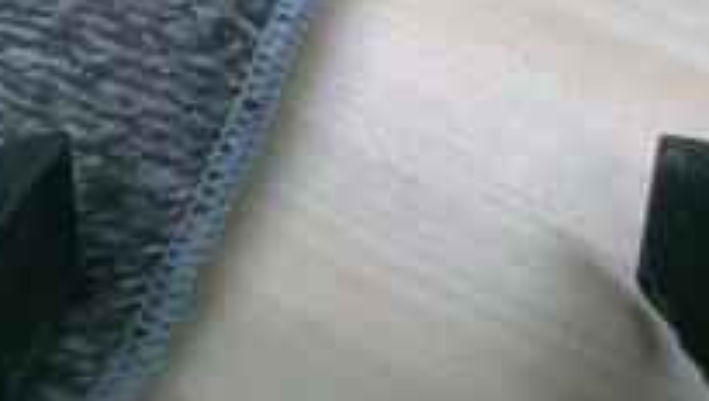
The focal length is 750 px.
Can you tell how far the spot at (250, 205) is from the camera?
~110 millimeters.
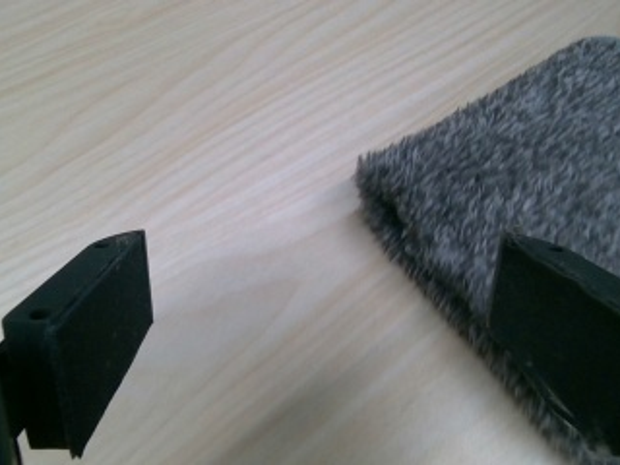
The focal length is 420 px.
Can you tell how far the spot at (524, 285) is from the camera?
~87 millimeters.
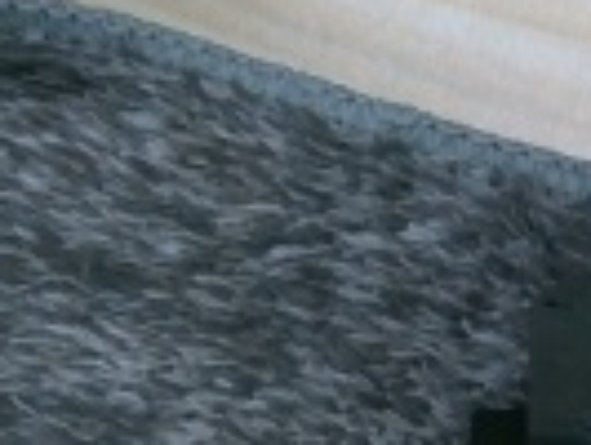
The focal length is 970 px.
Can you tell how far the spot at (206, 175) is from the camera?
~115 millimeters.
